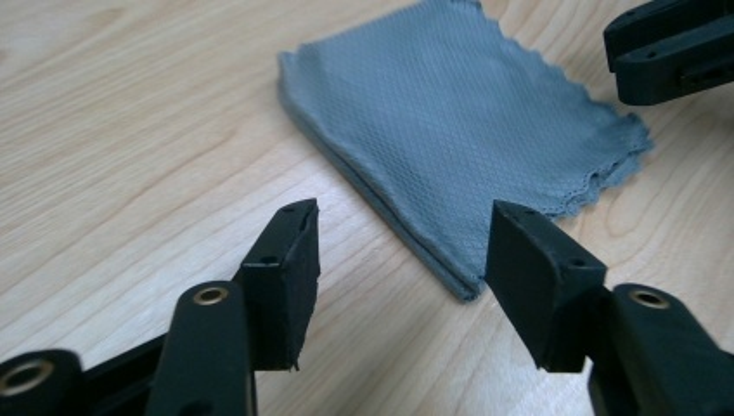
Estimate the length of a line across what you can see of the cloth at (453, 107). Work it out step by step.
Physical size ≈ 12.0 cm
Endpoints: (374, 21), (556, 217)
Size in pixels = √((556 - 374)² + (217 - 21)²) = 267 px
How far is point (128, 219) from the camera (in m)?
0.12
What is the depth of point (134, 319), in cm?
11.0
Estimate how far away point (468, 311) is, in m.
0.12
